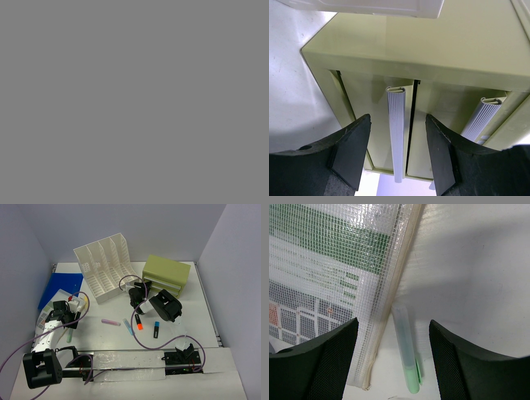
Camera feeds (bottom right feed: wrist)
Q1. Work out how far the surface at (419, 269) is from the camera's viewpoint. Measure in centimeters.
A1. Around 15.6 cm.

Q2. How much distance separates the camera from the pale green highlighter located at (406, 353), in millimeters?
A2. Approximately 179 mm.

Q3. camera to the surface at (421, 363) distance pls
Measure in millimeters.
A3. 201 mm or so.

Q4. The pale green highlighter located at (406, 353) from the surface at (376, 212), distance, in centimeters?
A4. That's roughly 14.1 cm.

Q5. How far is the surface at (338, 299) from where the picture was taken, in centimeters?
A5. The depth is 17.7 cm.

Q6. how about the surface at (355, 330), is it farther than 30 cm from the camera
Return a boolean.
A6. false

